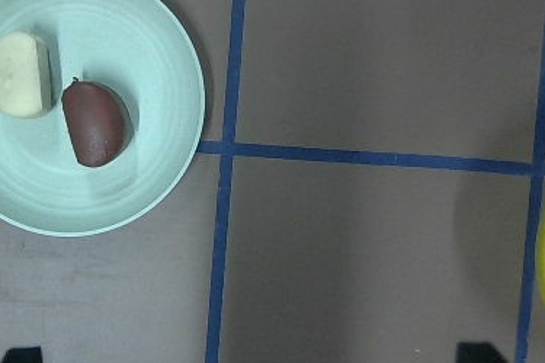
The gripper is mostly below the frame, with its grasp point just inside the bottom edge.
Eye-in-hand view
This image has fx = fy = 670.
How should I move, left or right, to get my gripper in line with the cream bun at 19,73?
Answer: Relative to my fingers, the cream bun at 19,73 is on my left.
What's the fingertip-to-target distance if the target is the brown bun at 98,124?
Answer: The distance from the fingertips to the brown bun at 98,124 is 33.2 centimetres.
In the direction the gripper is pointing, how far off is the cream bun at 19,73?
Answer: To be level with the cream bun at 19,73, the gripper must still advance 32.8 centimetres.
